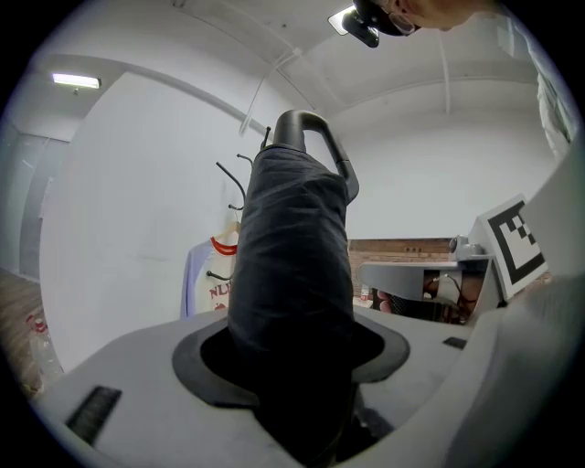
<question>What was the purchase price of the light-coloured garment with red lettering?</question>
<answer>The price of the garment cannot be determined from the photo.</answer>
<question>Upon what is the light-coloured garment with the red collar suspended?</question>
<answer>On a hanger.</answer>
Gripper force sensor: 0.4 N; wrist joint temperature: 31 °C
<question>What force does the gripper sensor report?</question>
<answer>The gripper force sensor reports 0.4 N.</answer>
<question>Distance, the folded black umbrella at column 292, row 248 to point column 179, row 251? Tell me briefly.</question>
<answer>Straight line: 0.86 m.</answer>
<question>Tell me the distance from the viewpoint to the folded black umbrella at column 292, row 248. Answer in a sentence.</question>
<answer>It's 0.06 m away.</answer>
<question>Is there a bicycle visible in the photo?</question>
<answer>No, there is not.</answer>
